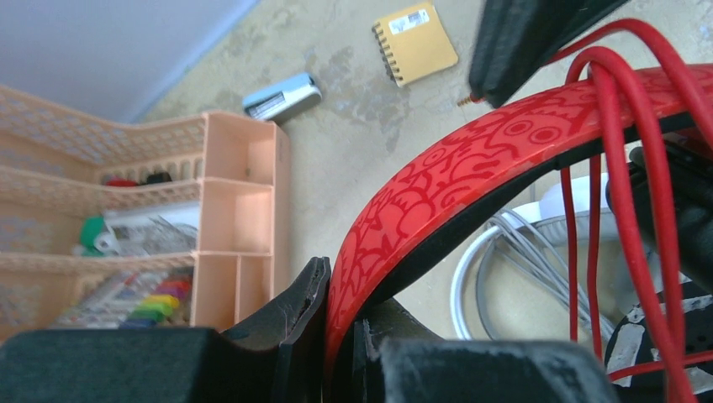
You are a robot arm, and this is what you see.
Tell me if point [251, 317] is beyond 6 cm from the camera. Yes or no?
Yes
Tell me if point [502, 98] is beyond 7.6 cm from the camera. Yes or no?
Yes
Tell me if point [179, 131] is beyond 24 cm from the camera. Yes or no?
Yes
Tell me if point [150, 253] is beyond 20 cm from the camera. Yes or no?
Yes
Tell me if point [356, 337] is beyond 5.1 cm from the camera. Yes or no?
Yes
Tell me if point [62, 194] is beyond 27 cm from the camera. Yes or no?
Yes
